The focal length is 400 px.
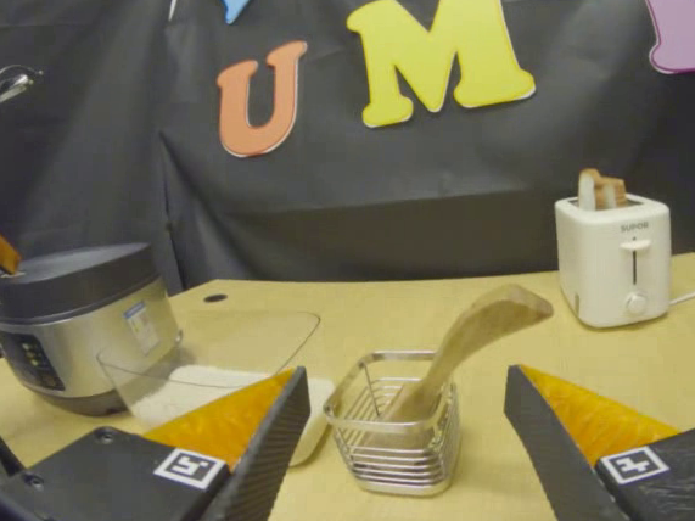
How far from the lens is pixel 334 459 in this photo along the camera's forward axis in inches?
12.13

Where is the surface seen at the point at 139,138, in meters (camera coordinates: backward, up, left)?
(-1.170, 0.446, 0.721)

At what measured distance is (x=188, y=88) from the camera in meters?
1.120

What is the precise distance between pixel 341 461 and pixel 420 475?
3.42 inches

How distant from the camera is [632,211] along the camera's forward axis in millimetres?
384

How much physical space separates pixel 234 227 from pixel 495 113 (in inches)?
29.27

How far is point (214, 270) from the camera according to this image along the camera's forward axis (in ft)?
3.851

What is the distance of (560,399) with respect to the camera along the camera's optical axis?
0.109 meters

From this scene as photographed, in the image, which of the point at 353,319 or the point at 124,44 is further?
the point at 124,44

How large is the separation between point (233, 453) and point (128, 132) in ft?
4.526

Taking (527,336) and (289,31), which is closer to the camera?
(527,336)

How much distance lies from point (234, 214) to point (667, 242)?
3.154 feet

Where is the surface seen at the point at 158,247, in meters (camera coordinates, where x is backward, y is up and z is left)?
(-1.243, 0.037, 0.637)

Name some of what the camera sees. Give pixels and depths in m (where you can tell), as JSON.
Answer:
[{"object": "white toaster", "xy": [614, 257], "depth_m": 0.393}, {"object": "wooden spoon", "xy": [472, 335]}, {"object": "square wire chopstick holder", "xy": [392, 433]}]

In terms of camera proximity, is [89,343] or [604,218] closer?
[89,343]

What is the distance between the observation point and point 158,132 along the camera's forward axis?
1.202 metres

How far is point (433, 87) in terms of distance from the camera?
25.60 inches

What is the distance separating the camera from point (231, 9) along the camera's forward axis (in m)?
0.965
